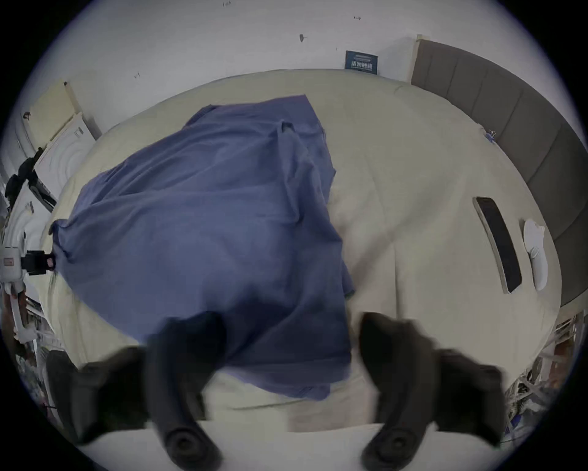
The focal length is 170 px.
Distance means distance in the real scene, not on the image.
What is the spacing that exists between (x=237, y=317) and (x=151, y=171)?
0.981ft

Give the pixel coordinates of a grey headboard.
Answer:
[509, 120]

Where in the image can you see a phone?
[497,243]

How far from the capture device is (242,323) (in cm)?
13.9

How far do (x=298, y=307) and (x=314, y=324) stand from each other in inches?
0.82

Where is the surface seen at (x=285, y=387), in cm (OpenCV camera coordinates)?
(-0.7, 12.5, 10.9)

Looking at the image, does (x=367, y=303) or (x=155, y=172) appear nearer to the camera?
(x=367, y=303)

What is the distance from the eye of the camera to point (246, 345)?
13.1 centimetres

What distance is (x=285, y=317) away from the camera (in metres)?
0.140

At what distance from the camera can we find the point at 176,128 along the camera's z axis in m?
0.253

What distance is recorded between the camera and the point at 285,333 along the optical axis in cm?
13.2

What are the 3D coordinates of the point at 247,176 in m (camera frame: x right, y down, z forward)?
(-0.062, -0.079, 0.218)

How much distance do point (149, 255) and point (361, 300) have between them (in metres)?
0.244

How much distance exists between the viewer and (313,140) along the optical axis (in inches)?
9.29

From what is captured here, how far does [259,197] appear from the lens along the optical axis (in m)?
0.202

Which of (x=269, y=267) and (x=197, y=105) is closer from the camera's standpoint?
(x=269, y=267)

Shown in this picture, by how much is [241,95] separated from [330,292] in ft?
1.478

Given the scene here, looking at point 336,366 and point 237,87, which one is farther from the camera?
point 237,87

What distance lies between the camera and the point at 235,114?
297 mm
